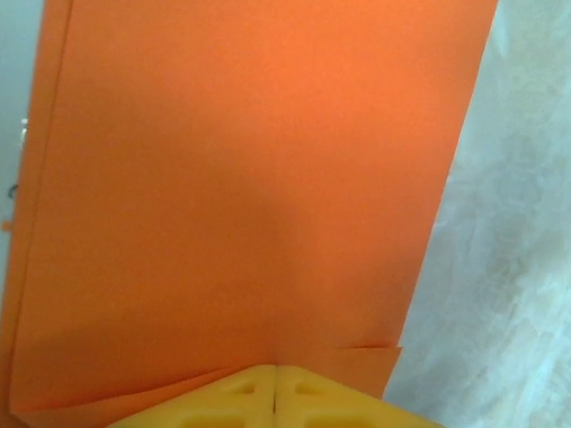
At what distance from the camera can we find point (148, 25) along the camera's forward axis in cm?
6.1

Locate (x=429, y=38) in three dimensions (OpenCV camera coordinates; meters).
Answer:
(0.033, -0.040, 0.102)

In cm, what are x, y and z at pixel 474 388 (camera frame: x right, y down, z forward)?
(7.2, 6.6, 16.8)

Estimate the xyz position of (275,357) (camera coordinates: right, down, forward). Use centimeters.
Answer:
(-0.2, 3.0, 9.2)

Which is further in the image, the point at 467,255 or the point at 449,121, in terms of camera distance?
the point at 467,255

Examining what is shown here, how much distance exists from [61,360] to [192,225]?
1.10 inches

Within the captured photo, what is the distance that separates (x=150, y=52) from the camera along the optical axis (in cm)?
6.2

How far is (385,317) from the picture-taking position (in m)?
0.12

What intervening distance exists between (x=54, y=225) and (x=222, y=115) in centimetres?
3.0

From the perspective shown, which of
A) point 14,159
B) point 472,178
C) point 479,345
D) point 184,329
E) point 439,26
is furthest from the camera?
point 479,345

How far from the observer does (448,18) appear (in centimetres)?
10.5

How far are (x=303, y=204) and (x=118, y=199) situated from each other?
0.121ft

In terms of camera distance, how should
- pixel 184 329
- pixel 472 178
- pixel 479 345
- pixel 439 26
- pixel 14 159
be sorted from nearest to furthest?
pixel 14 159 < pixel 184 329 < pixel 439 26 < pixel 472 178 < pixel 479 345

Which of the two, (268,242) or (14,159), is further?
(268,242)

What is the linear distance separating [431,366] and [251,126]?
0.10m

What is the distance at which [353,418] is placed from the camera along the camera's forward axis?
0.231 ft

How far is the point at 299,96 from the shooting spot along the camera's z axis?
81 mm

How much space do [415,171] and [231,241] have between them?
5.4cm

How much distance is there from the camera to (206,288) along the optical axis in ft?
0.25

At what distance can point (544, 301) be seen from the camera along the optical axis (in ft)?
0.65

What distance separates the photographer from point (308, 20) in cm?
7.8
